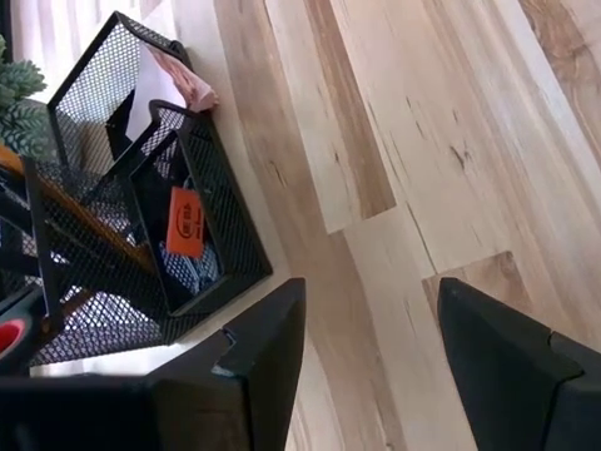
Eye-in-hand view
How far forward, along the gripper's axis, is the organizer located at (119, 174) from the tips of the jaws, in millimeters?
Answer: About 165 mm.
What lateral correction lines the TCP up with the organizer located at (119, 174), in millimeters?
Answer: Left 158 mm.
